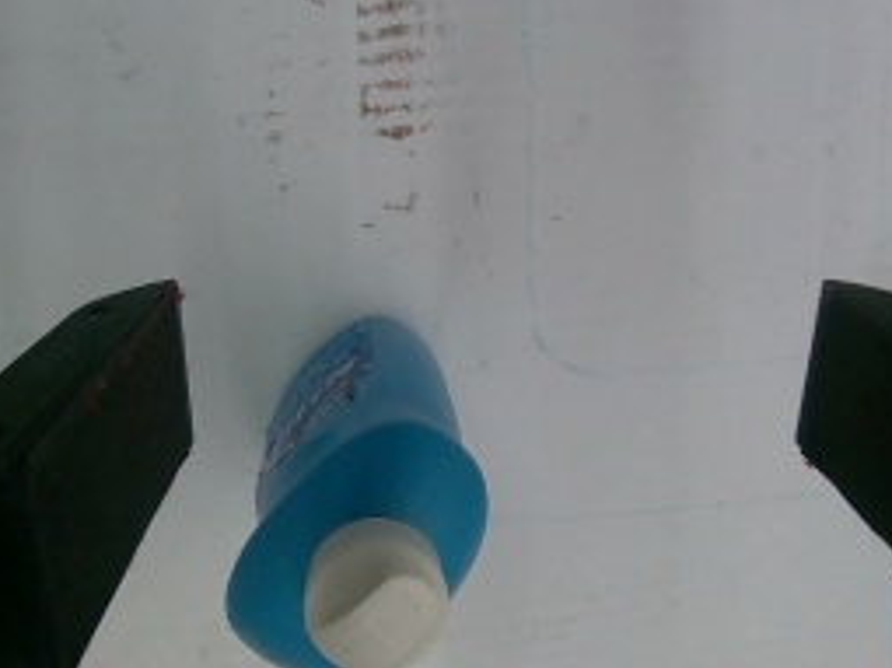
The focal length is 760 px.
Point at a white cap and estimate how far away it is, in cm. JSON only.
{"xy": [376, 592], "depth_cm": 16.0}
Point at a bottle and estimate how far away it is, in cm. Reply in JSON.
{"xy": [365, 543], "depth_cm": 16.8}
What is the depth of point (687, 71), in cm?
35.7
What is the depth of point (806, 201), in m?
0.371
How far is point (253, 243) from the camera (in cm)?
34.5
